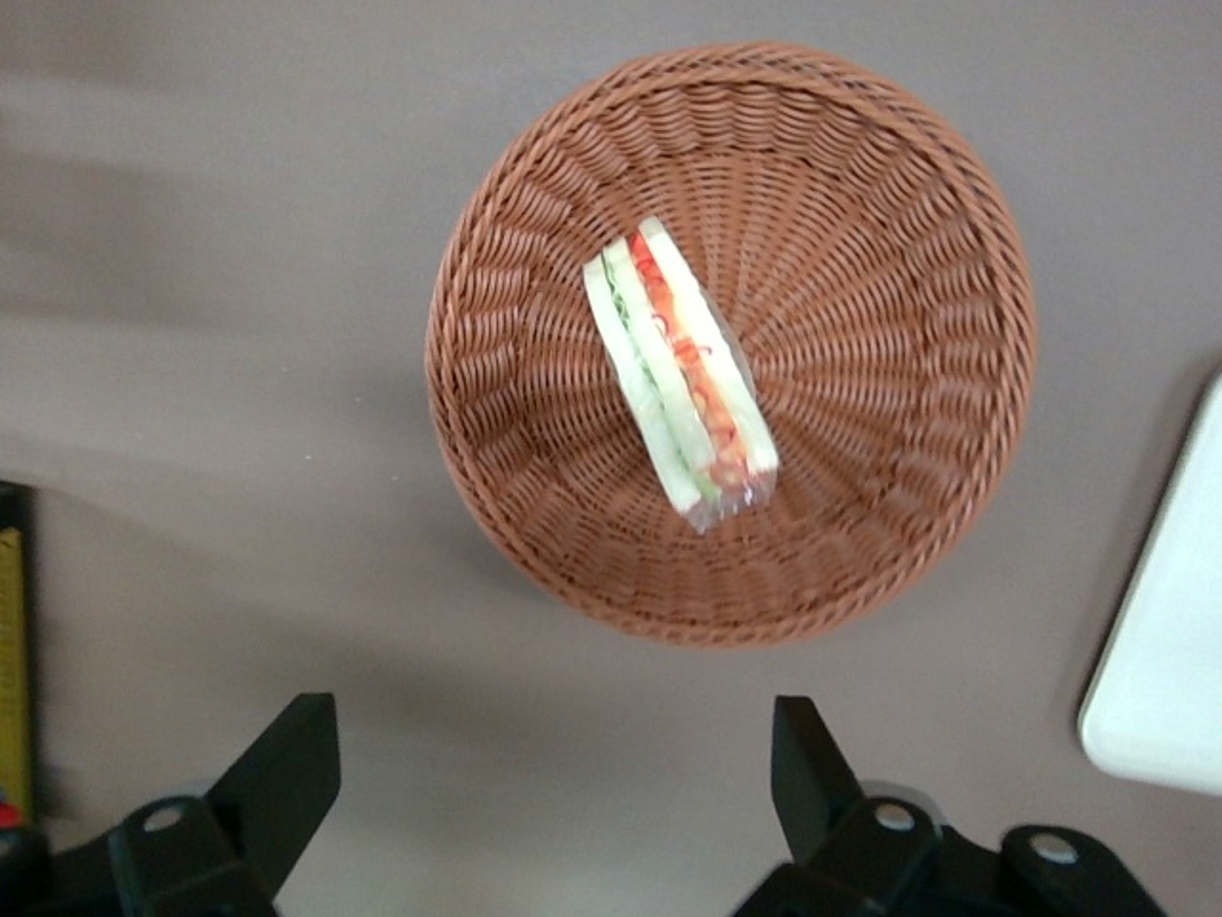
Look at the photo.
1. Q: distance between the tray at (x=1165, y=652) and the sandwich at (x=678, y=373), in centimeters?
36
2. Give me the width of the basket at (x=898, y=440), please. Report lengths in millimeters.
288
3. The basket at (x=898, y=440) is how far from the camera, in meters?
0.41
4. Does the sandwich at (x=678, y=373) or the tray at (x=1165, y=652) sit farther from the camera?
tray
